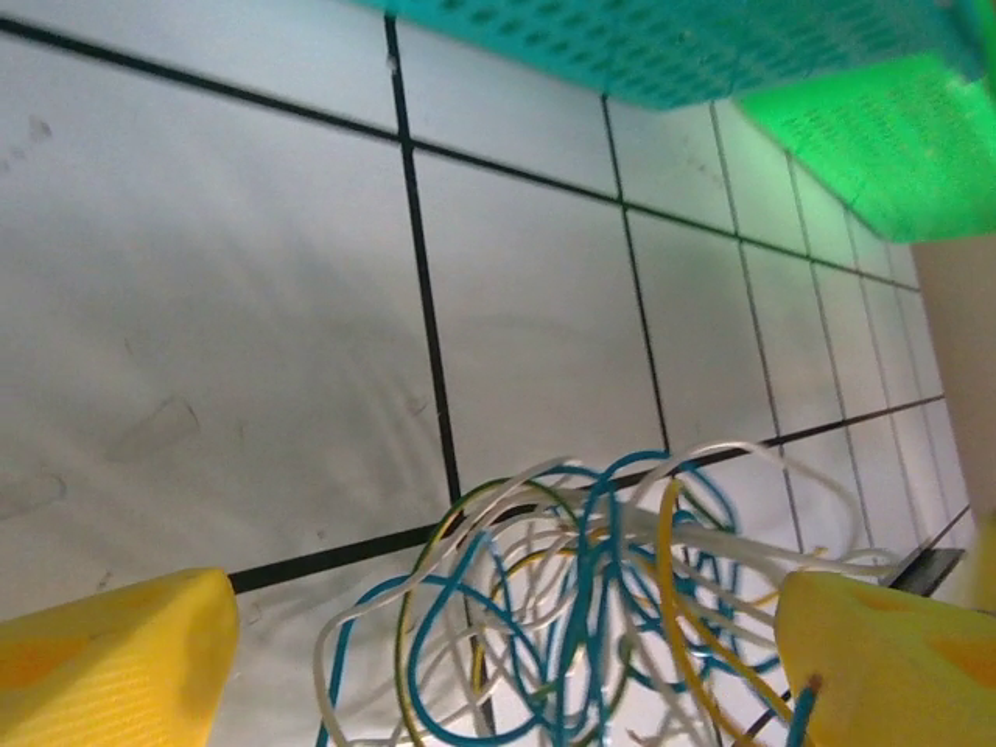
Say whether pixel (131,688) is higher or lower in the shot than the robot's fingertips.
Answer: Lower.
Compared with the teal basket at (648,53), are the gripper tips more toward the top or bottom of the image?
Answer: Bottom.
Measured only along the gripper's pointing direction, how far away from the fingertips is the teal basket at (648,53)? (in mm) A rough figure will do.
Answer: Approximately 145 mm.
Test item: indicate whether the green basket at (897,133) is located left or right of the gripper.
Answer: Right.
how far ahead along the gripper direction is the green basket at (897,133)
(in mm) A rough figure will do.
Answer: Approximately 276 mm.
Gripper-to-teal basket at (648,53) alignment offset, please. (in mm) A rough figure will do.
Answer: Right 45 mm; up 78 mm.
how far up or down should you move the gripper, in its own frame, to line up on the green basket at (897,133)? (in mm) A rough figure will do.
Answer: Up 45 mm.
